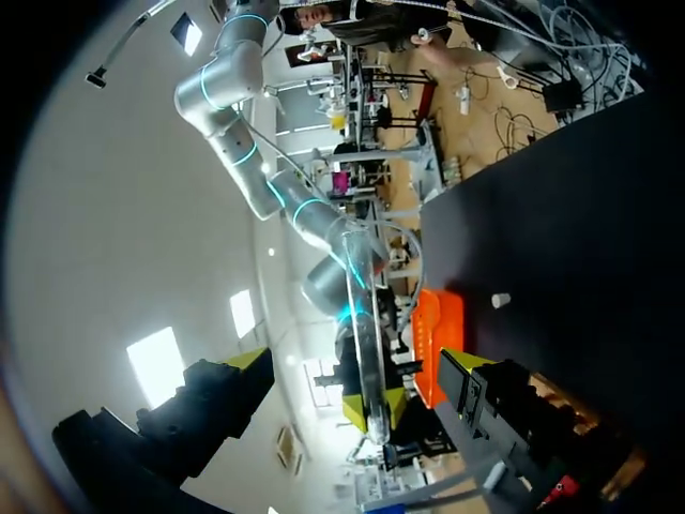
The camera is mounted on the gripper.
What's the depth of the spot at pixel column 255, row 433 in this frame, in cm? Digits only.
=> 238
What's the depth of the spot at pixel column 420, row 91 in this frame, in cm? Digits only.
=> 195
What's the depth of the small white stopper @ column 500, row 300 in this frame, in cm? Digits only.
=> 29
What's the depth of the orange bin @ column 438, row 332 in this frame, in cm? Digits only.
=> 45
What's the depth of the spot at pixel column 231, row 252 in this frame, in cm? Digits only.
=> 293
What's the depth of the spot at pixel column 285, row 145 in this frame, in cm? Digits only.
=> 512
